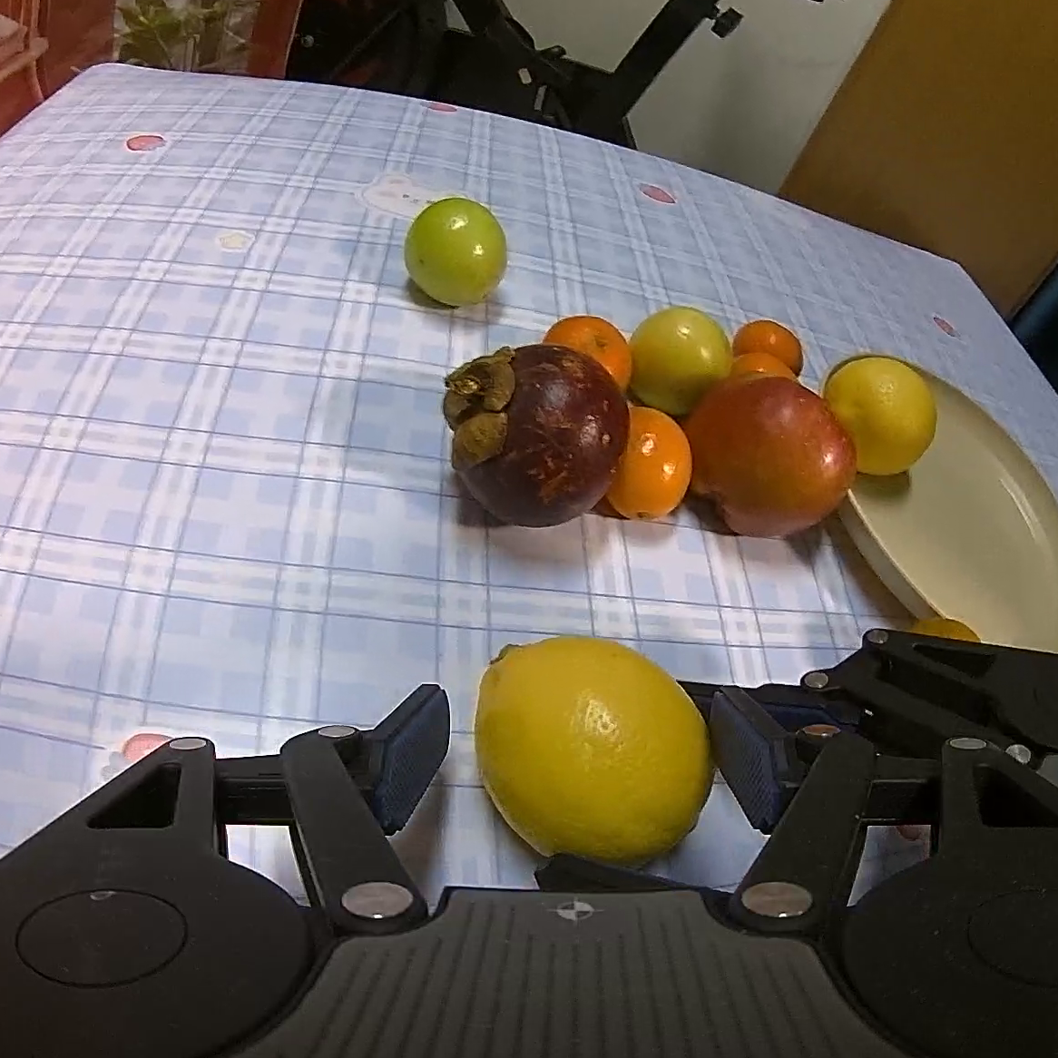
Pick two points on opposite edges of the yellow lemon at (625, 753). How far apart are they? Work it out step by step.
Actual size ≈ 5.0 cm
Edge pixels: (475, 734), (711, 764)
Size in pixels = √((711 - 475)² + (764 - 734)²) = 238 px
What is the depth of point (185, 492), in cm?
18.8
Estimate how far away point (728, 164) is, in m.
1.159
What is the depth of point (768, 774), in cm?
9.9
